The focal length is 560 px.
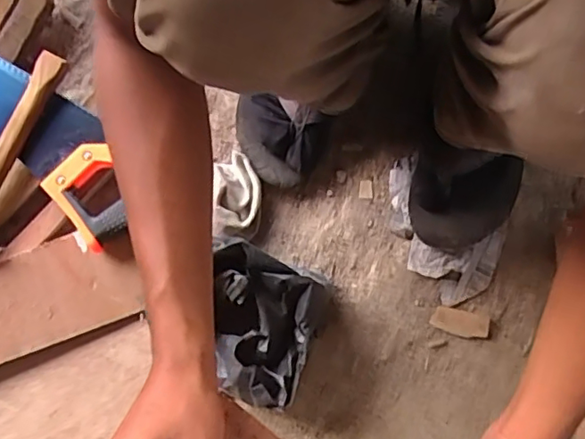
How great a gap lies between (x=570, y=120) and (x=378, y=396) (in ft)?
1.471

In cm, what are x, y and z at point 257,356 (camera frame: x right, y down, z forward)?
(-3.6, 14.0, 57.8)

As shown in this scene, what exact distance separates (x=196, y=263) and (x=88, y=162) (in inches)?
10.97

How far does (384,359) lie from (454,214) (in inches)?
6.86

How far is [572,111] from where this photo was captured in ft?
0.747

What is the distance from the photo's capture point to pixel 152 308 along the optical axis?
1.283ft

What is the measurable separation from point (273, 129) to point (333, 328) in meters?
0.230

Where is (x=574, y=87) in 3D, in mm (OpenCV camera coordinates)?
(109, -51, 218)

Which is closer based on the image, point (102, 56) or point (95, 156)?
point (102, 56)

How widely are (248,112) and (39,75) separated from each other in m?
0.230

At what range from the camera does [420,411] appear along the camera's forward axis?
0.612 metres

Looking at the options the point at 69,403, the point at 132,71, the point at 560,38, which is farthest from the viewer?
the point at 69,403

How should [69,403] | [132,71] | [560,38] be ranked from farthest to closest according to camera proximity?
[69,403] > [132,71] > [560,38]

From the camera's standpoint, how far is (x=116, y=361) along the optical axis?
24.23 inches

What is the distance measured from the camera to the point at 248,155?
0.632m

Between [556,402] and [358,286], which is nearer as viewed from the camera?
[556,402]

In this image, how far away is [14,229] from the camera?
2.061 ft

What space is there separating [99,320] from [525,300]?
46.9 centimetres

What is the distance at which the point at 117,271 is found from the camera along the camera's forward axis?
62.0 cm

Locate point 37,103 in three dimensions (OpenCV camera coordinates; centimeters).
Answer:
(-27.7, -12.6, 61.5)

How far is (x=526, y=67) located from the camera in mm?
228

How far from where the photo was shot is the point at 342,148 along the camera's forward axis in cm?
66.2

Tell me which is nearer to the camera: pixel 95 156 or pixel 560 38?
pixel 560 38
